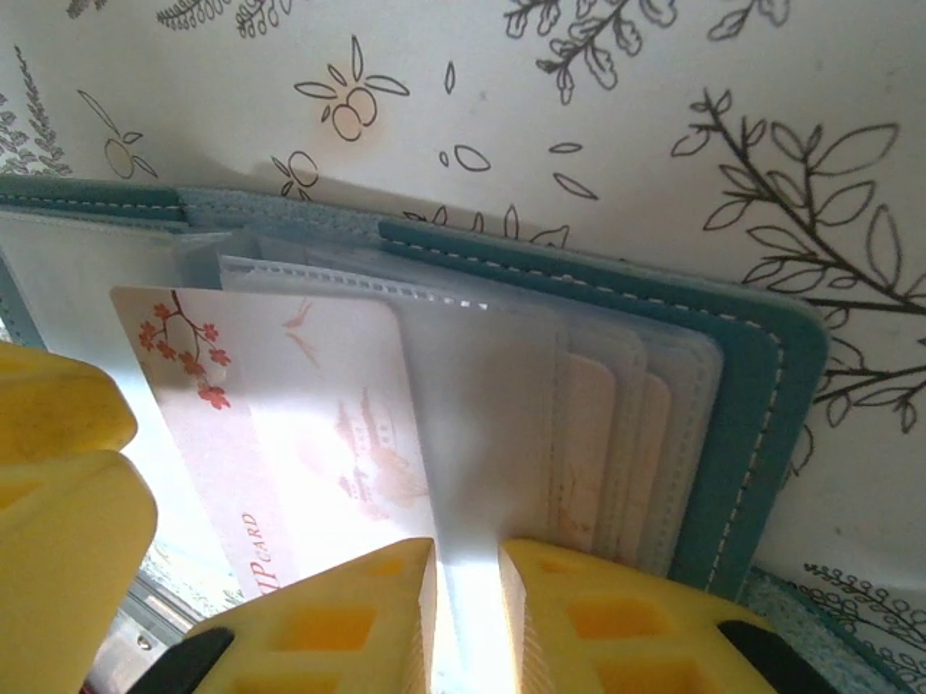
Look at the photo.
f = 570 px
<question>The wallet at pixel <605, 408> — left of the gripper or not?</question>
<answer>no</answer>
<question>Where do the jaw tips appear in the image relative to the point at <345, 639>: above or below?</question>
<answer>above</answer>
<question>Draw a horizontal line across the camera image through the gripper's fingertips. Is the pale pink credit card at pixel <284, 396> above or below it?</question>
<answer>above</answer>
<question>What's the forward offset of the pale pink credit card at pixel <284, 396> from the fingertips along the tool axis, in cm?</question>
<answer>about 1.0 cm</answer>
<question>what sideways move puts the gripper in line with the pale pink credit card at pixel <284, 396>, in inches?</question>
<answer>left by 1.2 in</answer>
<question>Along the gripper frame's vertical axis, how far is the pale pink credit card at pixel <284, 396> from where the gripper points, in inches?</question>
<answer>up by 1.0 in</answer>
